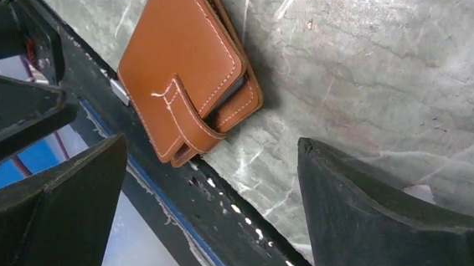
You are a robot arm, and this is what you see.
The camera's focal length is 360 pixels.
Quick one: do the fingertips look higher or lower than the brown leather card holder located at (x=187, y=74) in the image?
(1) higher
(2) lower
2
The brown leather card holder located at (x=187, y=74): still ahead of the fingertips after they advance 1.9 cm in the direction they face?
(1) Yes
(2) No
1
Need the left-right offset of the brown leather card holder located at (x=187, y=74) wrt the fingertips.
left 1.2 cm
